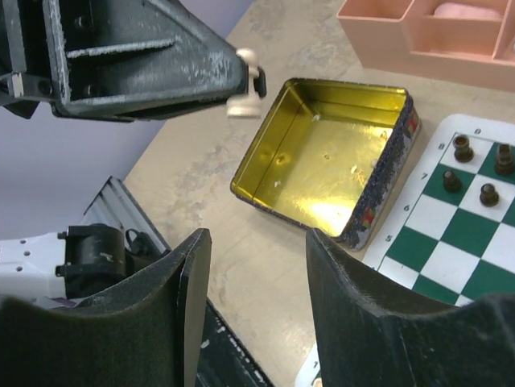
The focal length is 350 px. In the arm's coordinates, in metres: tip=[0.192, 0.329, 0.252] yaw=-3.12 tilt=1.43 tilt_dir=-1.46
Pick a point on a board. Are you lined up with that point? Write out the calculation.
Board: pixel (457, 249)
Spot straight below the gripper: (402, 319)
Error right in the image ~ 0.060 m
Error up in the image ~ 0.055 m
Image right, in the arm's axes = (cos(yaw), sin(yaw)) = (cos(-3.12), sin(-3.12)) = (-1.000, -0.022)
Image up, in the arm's axes = (-sin(yaw), cos(yaw)) = (0.022, -1.000)
Move = error right * image right + error up * image up = 0.060 * (-1.000, -0.022) + 0.055 * (0.022, -1.000) = (-0.059, -0.056) m
New position = tip + move = (0.192, 0.329) + (-0.059, -0.056) = (0.133, 0.273) m
Length of the move = sqrt((-0.059)**2 + (-0.056)**2) = 0.081 m
Lined up (within 0.02 m)? 0.081 >= 0.02, so no
